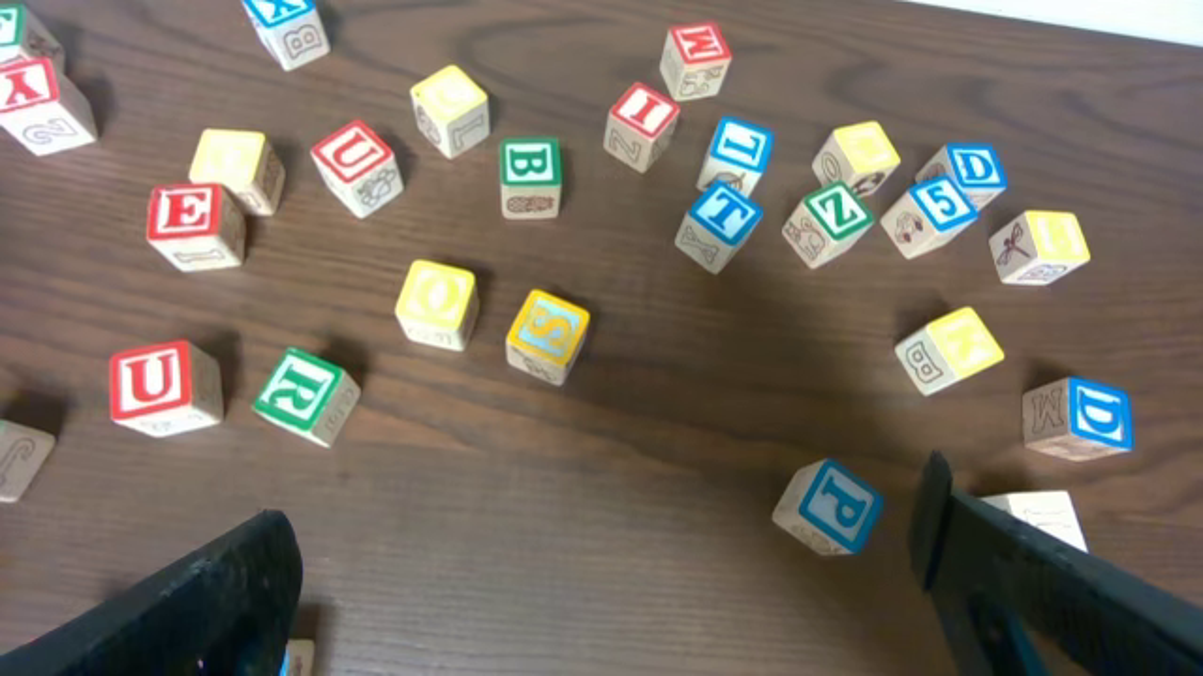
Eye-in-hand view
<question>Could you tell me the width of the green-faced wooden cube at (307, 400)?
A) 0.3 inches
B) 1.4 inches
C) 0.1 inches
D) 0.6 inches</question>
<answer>B</answer>
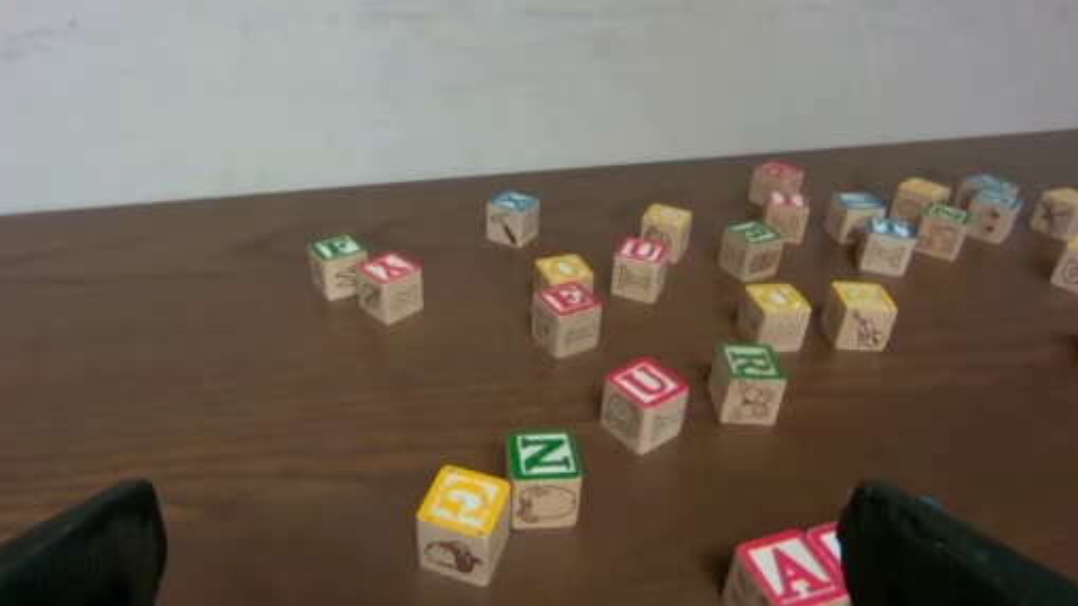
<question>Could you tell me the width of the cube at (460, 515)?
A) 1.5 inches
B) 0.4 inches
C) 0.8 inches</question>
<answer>A</answer>
